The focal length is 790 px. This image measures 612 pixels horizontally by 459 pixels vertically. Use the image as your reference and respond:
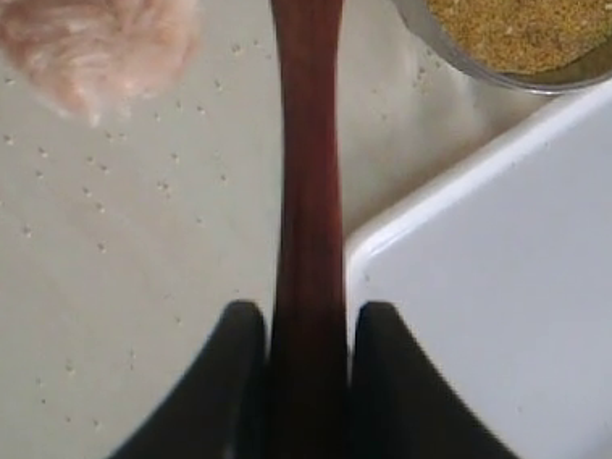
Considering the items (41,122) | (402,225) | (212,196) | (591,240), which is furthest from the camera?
(591,240)

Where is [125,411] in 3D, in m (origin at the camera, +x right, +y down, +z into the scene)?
(-0.074, 0.074, 0.339)

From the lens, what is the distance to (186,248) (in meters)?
0.334

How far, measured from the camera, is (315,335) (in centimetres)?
10.4

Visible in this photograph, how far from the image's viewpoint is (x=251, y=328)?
0.350 ft

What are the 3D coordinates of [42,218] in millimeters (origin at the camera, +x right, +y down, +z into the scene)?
(-103, -4, 314)

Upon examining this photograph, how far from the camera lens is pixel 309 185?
107 millimetres

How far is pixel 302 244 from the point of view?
0.346 feet

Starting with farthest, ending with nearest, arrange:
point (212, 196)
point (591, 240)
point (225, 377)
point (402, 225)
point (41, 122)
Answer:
point (591, 240), point (402, 225), point (212, 196), point (41, 122), point (225, 377)

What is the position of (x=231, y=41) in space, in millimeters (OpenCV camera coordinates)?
(-31, -78, 323)

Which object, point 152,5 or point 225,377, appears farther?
point 152,5

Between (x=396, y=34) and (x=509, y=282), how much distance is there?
131mm

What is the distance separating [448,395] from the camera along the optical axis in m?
0.092

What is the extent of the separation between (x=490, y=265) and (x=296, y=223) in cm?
28.8

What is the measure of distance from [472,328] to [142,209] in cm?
16.5

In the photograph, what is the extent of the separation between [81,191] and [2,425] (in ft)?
0.315

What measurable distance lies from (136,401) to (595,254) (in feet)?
0.748

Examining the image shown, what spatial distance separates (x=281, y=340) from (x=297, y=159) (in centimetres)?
2.4

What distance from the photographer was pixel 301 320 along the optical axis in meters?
0.104

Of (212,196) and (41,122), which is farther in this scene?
(212,196)

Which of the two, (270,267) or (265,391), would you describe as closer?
(265,391)

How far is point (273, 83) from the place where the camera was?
0.332m

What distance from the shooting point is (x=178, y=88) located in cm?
32.0
